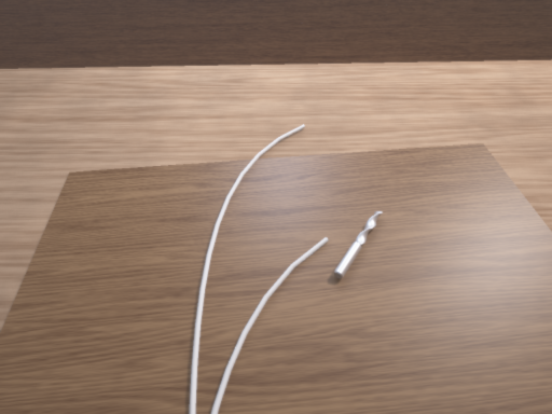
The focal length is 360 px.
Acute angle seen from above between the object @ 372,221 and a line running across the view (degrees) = 56
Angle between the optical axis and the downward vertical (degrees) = 42
